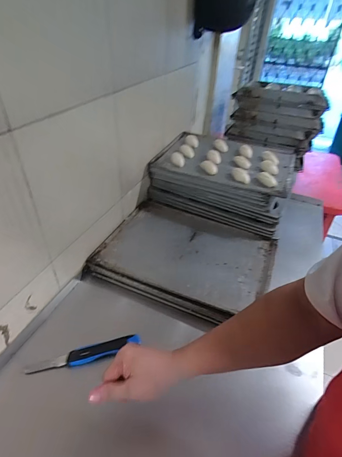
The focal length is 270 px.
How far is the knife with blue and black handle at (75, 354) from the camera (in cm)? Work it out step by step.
Edge pixels: (24, 374), (140, 338)
Real size ~ 25.2 cm
Apparent size = sqrt((140 - 24)**2 + (374 - 338)**2) = 121 px
Distance = focal length * real size / apparent size = 270 * 25.2 / 121 = 56.2 cm
